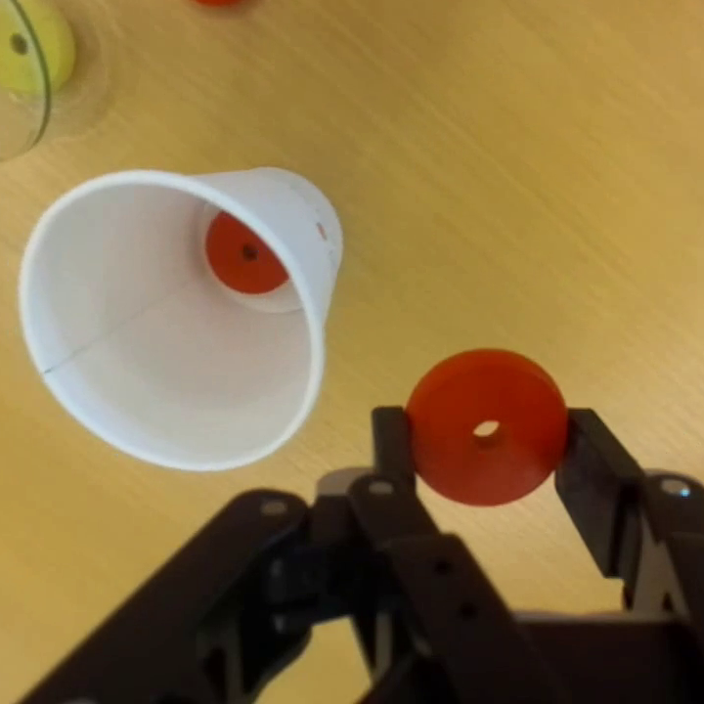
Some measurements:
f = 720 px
| the white cup located at 177,360 est. width | 8.9 centimeters |
| depth to the white cup located at 177,360 | 25.8 centimeters |
